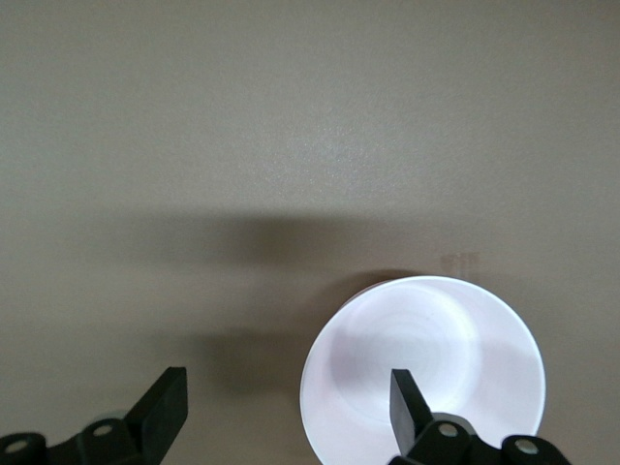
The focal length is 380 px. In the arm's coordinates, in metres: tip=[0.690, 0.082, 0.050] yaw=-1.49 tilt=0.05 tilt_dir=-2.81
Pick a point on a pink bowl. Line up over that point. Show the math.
Pink bowl: pixel (456, 340)
Where the gripper would land: (294, 329)
Offset right in the image ~ 0.094 m
Offset up in the image ~ -0.008 m
Image right, in the arm's axes = (cos(yaw), sin(yaw)) = (cos(-1.49), sin(-1.49)) = (0.081, -0.997)
Image up, in the arm's axes = (-sin(yaw), cos(yaw)) = (0.997, 0.081)
Move = offset right * image right + offset up * image up = 0.094 * (0.081, -0.997) + (-0.008) * (0.997, 0.081) = (0.000, -0.094) m
Goal = tip + move = (0.690, 0.082) + (0.000, -0.094) = (0.690, -0.012) m
Length of the move = sqrt(0.000**2 + (-0.094)**2) = 0.094 m
Lined up before moving (within 0.02 m)? 0.094 >= 0.02, so no
